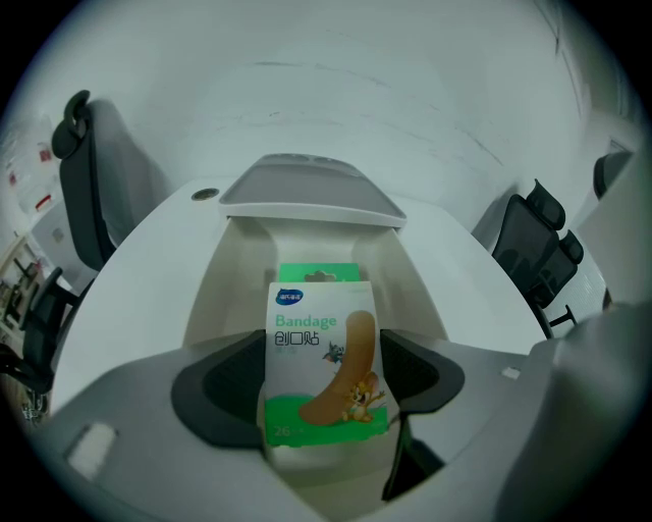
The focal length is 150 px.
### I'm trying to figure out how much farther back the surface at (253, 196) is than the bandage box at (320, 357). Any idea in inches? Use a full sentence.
Along the optical axis, the surface at (253, 196) is offset behind the bandage box at (320, 357) by 2.2 in.

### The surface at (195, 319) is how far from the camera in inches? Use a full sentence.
The surface at (195, 319) is at a depth of 2.8 in.

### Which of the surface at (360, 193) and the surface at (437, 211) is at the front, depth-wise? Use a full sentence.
Of the surface at (360, 193) and the surface at (437, 211), the lower depth value goes to the surface at (360, 193).

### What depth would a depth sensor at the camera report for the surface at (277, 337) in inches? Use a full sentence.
The surface at (277, 337) appears at a camera distance of 3.2 in.

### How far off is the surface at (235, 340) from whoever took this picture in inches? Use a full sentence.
The surface at (235, 340) appears at a camera distance of 2.5 in.

